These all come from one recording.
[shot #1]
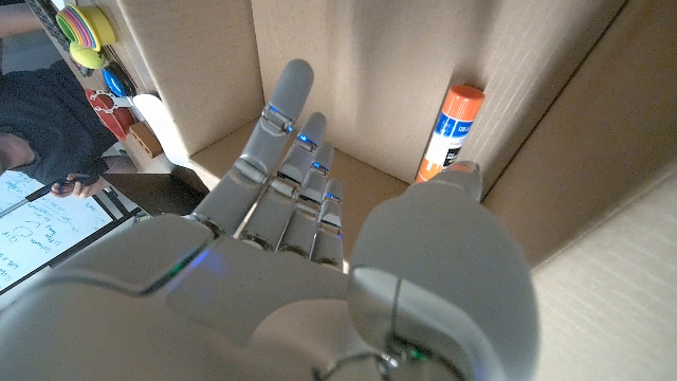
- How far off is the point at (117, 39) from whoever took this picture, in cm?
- approximately 55.5 cm
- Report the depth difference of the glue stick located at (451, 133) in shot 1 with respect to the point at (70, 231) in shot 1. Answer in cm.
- approximately -131.2 cm
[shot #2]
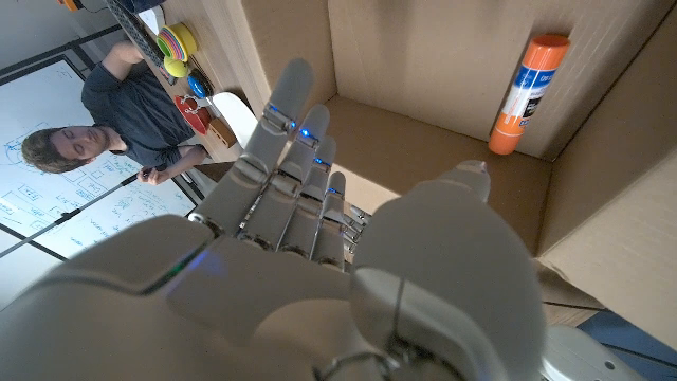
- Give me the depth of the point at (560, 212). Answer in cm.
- approximately 20.1 cm
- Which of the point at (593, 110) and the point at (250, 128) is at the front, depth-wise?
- the point at (593, 110)
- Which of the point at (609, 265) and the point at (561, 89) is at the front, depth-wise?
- the point at (609, 265)
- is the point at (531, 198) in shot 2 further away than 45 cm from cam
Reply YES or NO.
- NO
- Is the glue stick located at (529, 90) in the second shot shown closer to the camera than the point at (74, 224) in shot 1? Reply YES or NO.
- YES
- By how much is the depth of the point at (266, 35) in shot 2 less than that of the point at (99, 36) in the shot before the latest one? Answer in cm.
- 27.5 cm
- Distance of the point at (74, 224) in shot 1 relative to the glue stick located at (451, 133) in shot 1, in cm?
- approximately 223.2 cm
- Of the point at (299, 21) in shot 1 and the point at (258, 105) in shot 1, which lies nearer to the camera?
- the point at (299, 21) in shot 1
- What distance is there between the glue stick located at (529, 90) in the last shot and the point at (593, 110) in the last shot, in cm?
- approximately 6.3 cm
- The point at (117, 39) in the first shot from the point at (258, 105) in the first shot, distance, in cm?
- approximately 52.0 cm
